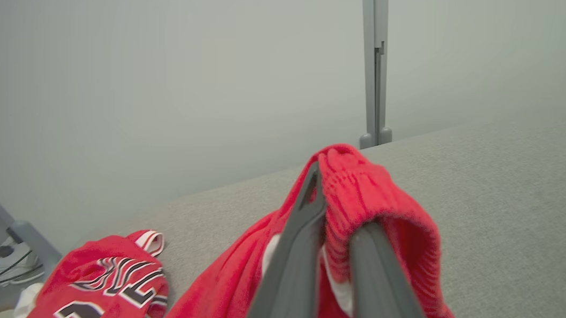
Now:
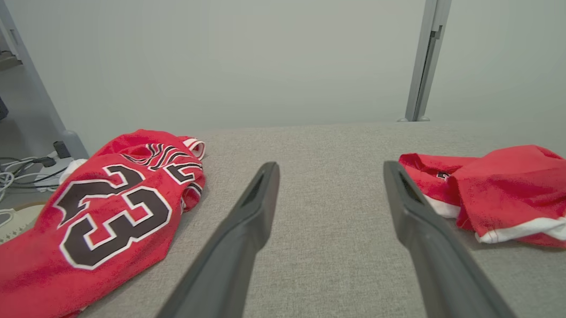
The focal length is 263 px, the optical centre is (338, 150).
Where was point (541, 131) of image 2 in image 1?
[493, 137]
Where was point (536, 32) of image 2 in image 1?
[473, 30]
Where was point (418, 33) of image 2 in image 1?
[363, 51]
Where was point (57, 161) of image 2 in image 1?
[15, 248]
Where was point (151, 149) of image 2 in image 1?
[104, 264]
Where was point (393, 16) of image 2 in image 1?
[334, 42]
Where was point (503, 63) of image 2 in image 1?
[449, 64]
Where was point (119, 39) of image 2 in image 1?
[51, 118]
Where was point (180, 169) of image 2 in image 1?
[138, 289]
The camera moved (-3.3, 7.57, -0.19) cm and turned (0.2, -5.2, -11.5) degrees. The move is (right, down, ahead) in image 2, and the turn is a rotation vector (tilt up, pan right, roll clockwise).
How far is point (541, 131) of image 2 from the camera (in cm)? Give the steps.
Same point in image 1: (493, 137)
Lens distortion: small
With the camera's turn undone = (493, 137) rotated by (-0.2, 5.2, 11.5) degrees = (526, 173)
Disparity in y = 173 - 131 = 42 px
Pixels from centre = 173 - 150 = 23 px
Depth = (focal length · move down - pixels from centre · move ahead) / disparity = (263 · 7.57 - 23 · (-0.19)) / 42 = (1990.91 - (-4.37)) / 42 = 1995.28 / 42 = 47.5 cm
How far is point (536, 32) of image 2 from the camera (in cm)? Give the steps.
Same point in image 1: (473, 30)
Lens distortion: too large to triangulate
Depth ≈ 71.3 cm
